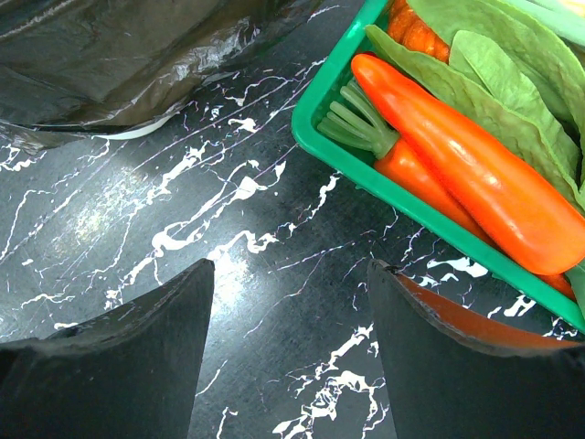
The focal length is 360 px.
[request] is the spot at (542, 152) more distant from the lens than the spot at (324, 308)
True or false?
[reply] False
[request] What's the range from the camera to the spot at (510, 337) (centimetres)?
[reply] 6.9 cm
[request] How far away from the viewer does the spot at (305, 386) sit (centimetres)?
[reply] 28.4 cm
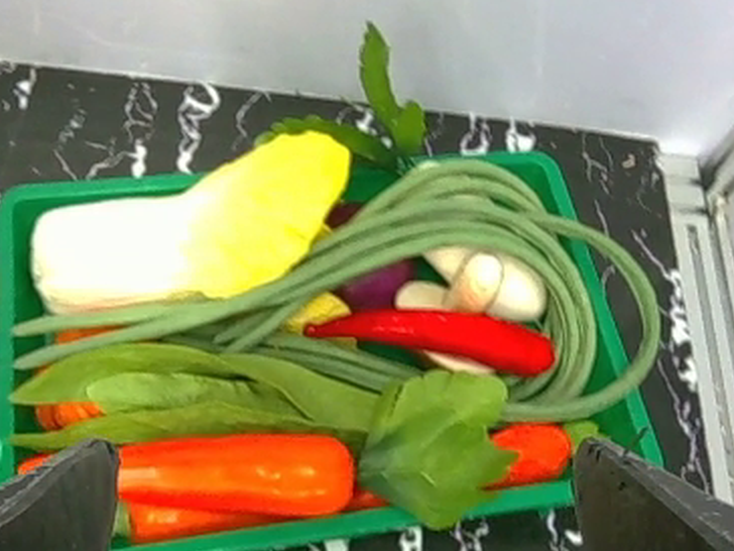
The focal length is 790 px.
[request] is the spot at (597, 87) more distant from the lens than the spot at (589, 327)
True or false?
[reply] True
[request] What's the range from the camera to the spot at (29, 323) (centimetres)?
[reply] 44.1 cm
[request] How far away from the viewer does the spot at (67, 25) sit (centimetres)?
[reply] 60.3 cm
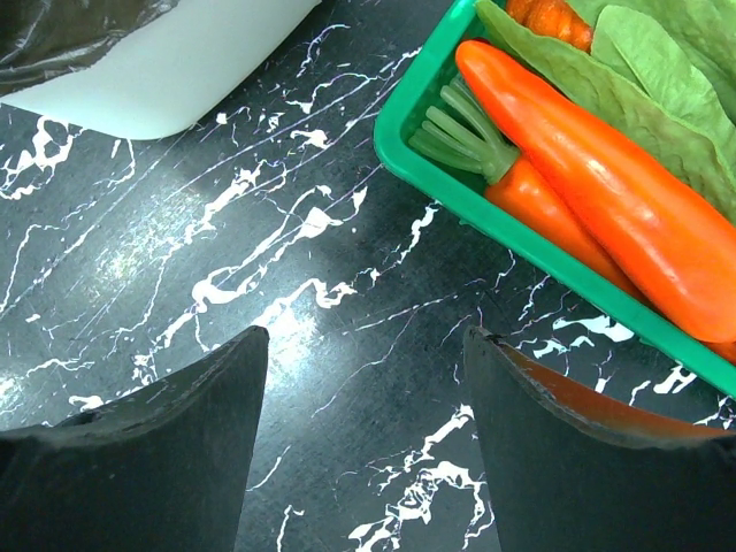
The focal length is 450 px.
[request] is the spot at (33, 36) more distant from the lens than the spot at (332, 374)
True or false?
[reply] False
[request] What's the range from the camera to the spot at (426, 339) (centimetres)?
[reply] 26.8 cm
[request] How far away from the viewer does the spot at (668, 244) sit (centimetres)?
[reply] 18.6 cm
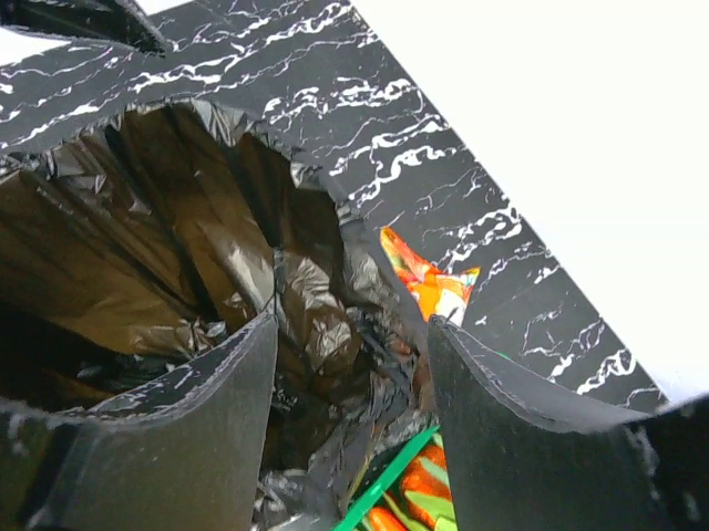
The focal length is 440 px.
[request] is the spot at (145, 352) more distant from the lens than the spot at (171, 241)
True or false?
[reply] True
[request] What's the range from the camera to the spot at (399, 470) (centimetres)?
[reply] 38.0 cm
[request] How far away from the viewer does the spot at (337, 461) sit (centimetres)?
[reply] 17.9 cm
